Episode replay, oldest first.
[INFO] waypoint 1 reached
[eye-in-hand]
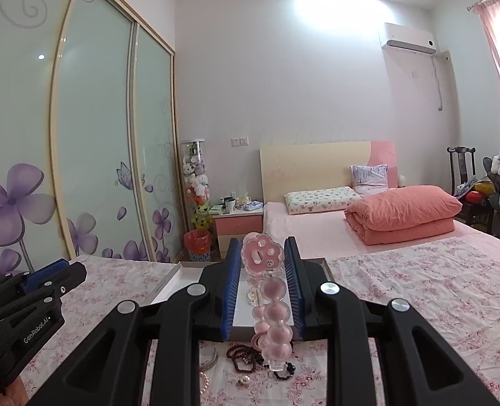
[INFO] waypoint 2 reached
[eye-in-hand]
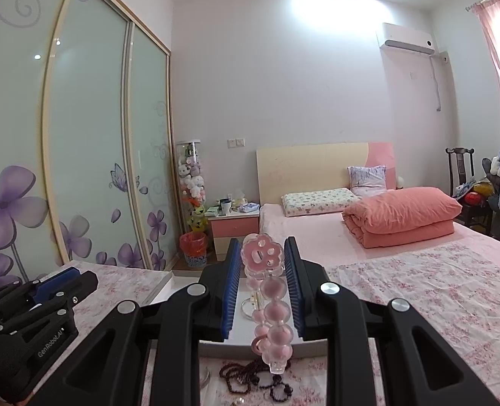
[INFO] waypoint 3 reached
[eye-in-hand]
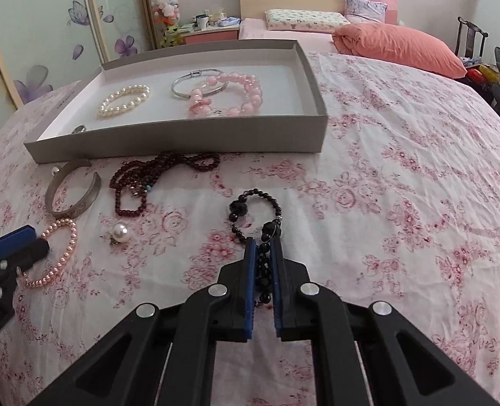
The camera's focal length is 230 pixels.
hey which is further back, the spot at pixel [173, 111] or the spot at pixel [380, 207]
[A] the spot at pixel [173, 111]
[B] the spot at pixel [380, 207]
A
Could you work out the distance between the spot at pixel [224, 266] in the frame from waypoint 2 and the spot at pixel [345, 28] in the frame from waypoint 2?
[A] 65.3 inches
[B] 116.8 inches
B
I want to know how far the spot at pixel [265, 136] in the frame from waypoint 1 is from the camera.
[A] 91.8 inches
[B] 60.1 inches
A
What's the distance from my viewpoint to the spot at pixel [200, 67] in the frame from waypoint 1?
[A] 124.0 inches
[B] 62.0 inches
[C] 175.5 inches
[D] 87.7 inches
D
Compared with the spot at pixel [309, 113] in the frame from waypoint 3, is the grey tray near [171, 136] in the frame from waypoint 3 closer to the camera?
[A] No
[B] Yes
B
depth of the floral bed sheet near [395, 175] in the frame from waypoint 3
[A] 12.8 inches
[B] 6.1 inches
B
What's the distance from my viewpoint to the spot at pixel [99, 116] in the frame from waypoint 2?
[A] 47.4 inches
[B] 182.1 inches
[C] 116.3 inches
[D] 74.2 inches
A
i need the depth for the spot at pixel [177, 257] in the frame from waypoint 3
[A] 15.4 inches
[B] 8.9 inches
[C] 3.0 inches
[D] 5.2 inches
D
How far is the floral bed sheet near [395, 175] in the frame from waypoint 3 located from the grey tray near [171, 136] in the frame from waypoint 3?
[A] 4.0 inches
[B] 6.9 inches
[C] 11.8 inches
B
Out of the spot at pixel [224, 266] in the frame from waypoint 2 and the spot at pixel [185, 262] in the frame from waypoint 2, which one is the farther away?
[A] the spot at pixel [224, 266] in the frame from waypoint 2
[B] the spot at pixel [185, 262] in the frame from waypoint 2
B
